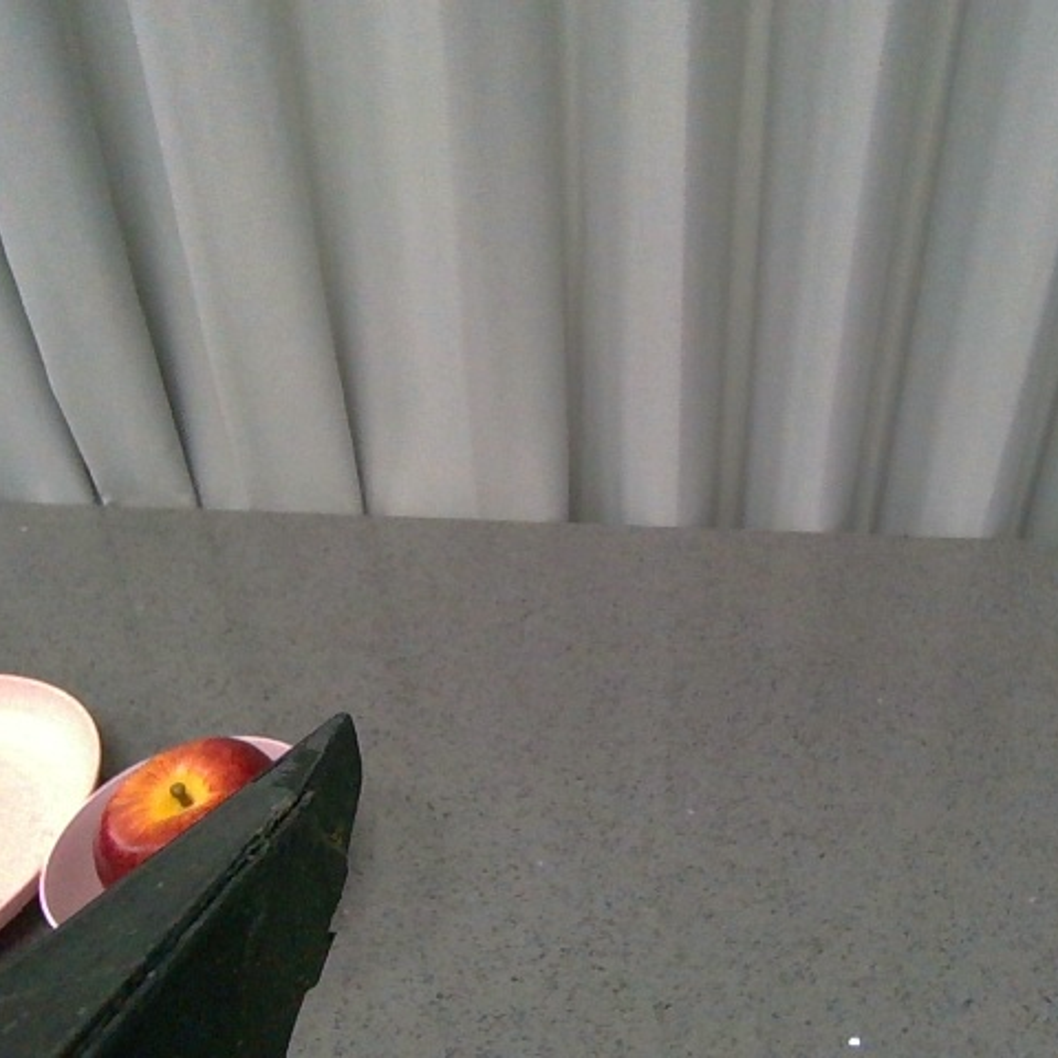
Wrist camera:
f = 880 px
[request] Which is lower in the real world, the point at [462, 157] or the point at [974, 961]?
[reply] The point at [974, 961] is lower.
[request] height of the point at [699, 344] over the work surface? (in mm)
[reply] Its height is 154 mm.
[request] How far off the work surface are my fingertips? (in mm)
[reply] I'd estimate 291 mm.
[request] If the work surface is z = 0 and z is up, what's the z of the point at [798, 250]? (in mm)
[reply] It's 223 mm up.
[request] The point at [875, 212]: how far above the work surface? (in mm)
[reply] It's 254 mm up.
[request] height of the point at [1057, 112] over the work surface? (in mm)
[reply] It's 320 mm up.
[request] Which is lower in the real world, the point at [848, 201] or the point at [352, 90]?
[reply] The point at [848, 201] is lower.
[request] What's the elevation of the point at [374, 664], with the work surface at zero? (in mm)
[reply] It's 0 mm up.
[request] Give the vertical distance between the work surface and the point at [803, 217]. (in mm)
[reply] It's 247 mm up.
